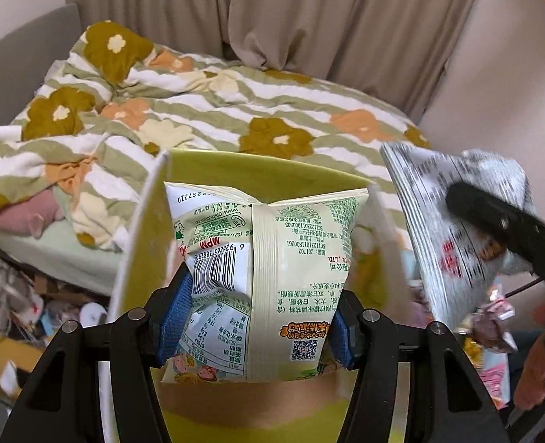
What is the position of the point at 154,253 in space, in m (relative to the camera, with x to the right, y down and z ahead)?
(-0.116, 0.033, 0.219)

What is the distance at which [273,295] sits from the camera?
0.258 ft

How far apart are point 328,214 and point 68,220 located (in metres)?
0.652

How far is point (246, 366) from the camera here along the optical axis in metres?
0.082

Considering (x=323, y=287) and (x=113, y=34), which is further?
(x=113, y=34)

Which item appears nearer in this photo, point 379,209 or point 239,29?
point 379,209

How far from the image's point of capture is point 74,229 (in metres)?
0.438

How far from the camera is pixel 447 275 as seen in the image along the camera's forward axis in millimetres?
94

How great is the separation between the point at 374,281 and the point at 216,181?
0.212m

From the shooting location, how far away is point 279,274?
0.263 feet

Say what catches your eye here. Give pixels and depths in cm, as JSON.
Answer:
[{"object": "open yellow-green cardboard box", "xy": [137, 248], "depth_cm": 17.4}, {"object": "pale green snack bag", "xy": [267, 279], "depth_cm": 7.9}]

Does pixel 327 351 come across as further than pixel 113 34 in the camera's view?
No

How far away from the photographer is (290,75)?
1.019 meters

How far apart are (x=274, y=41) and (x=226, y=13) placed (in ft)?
0.915

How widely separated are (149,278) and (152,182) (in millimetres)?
90

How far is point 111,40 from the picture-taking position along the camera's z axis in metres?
0.563

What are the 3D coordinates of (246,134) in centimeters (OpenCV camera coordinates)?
(-8.2, -28.0, 74.5)

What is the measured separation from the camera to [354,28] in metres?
0.917
